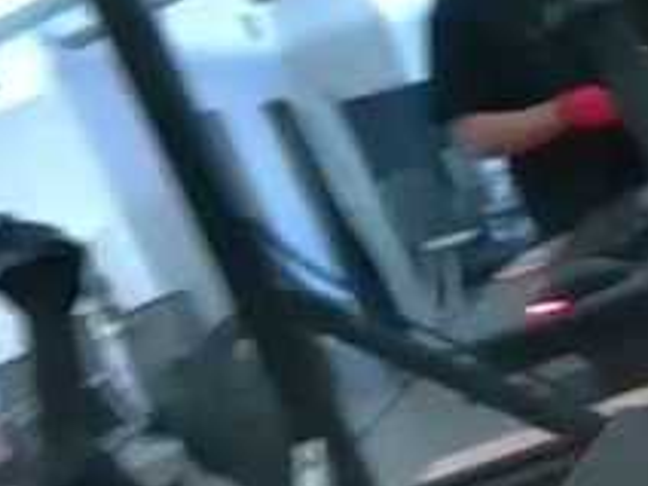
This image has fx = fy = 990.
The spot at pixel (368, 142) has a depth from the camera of 17.9 feet.
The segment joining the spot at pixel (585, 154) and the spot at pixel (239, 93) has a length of 13.7 feet.
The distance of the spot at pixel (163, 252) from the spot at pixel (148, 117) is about 16.1 feet.
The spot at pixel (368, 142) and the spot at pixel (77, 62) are 5.0 feet apart.
